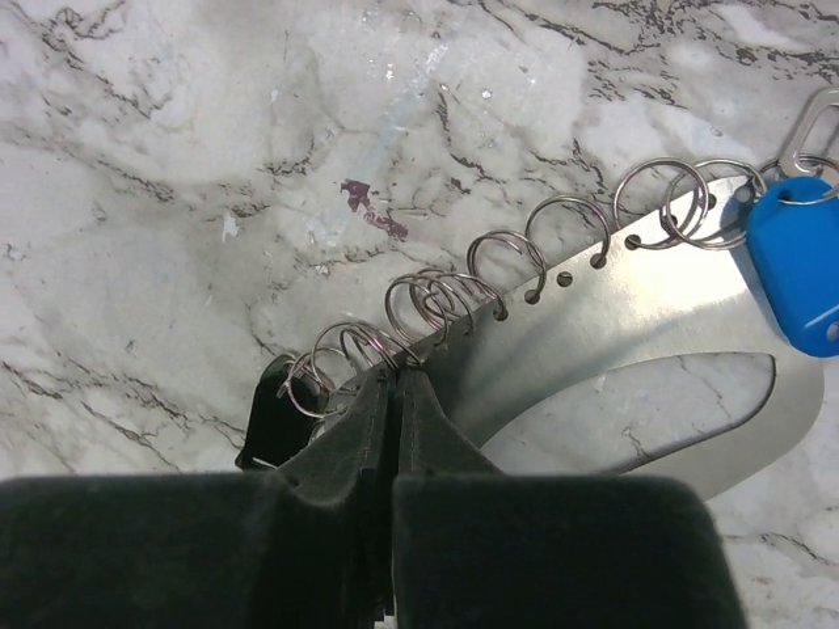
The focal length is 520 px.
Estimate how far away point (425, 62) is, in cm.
14.3
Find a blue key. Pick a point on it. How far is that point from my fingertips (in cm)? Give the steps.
Where the fingertips would meet: pixel (403, 385), depth ≈ 14.9 cm
Blue key: pixel (793, 235), depth ≈ 12.0 cm
Forward = object depth − fingertip depth = 12.0 − 14.9 = -2.9 cm
Right of the fingertips ≈ 9.4 cm
Down from the fingertips ≈ -3.9 cm
Distance = √(forward² + right² + down²) = √((-2.9)² + 9.4² + (-3.9)²) = 10.6 cm
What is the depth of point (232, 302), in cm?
17.5
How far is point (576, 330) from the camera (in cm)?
14.7
